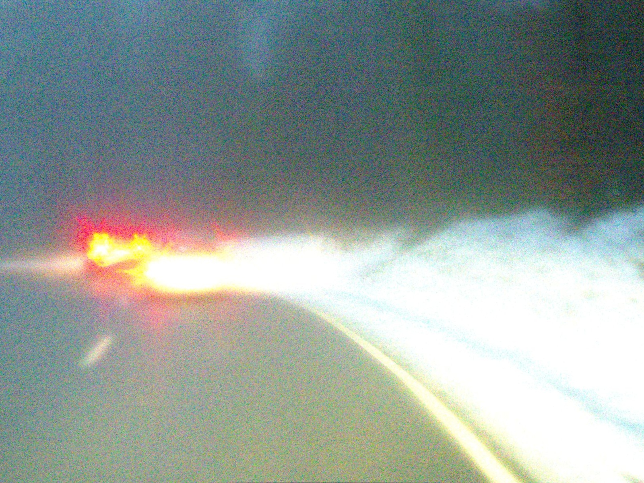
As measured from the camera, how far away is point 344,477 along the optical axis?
828 cm

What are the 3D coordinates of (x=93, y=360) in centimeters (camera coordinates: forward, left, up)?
(1548, 256, -132)

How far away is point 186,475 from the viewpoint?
26.5 feet

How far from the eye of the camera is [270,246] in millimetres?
47560

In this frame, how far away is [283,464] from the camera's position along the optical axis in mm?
8689

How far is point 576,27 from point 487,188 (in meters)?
9.49

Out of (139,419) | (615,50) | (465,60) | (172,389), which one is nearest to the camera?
(139,419)

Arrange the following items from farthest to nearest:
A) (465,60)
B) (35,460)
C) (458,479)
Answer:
(465,60) → (35,460) → (458,479)

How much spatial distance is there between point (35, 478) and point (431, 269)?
70.5 ft

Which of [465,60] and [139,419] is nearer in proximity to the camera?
[139,419]

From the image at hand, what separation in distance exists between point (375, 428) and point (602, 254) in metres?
9.65

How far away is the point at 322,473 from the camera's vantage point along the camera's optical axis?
818 cm

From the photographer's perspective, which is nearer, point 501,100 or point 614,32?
point 614,32

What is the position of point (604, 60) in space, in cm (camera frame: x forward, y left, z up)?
(2315, -474, 302)

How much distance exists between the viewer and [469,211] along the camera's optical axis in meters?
33.2

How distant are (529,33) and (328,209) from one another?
80.6 ft

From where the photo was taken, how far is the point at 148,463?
8555 mm

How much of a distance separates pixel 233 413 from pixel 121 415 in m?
0.88

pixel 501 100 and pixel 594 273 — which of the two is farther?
pixel 501 100

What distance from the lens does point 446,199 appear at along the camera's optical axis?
118ft

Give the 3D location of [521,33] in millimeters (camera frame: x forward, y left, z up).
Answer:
(23914, -3453, 3582)

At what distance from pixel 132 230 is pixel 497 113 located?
1472 centimetres

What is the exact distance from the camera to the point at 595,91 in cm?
2230
